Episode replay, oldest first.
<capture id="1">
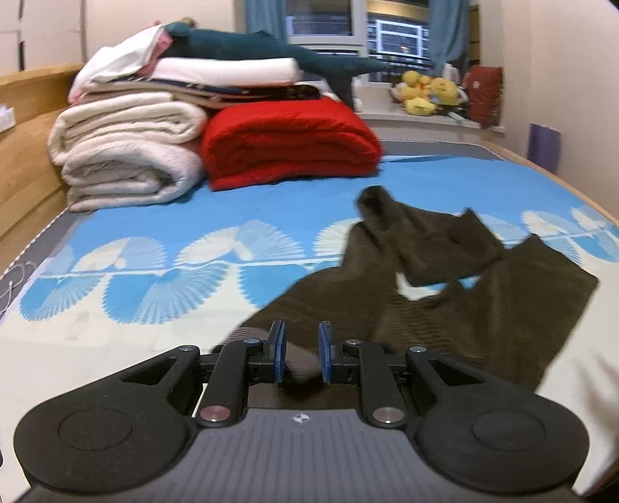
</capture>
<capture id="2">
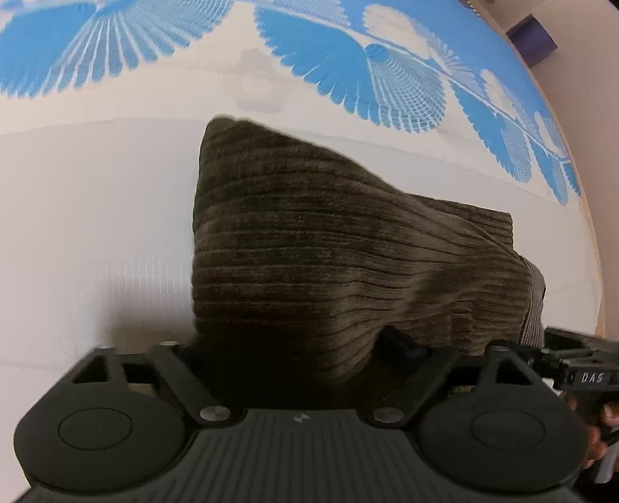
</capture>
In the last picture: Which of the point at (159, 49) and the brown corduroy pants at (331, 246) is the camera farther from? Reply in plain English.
The point at (159, 49), it's more distant.
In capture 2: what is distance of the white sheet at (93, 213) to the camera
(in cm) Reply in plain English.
Roughly 13.3 cm.
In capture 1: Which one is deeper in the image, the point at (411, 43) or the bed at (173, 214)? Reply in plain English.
That's the point at (411, 43).
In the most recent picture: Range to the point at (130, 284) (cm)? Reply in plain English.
Approximately 13.6 cm.
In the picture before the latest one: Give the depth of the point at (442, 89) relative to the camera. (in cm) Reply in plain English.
Estimated at 129.7 cm.
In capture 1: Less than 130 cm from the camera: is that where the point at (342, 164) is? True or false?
True.
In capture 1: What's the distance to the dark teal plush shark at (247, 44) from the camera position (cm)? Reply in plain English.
The dark teal plush shark at (247, 44) sits about 84.0 cm away.
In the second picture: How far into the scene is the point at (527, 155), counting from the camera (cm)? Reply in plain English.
Roughly 43.8 cm from the viewpoint.
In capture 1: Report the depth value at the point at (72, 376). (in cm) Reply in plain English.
About 32.8 cm.
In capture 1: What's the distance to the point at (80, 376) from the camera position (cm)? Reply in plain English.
Roughly 33.1 cm.
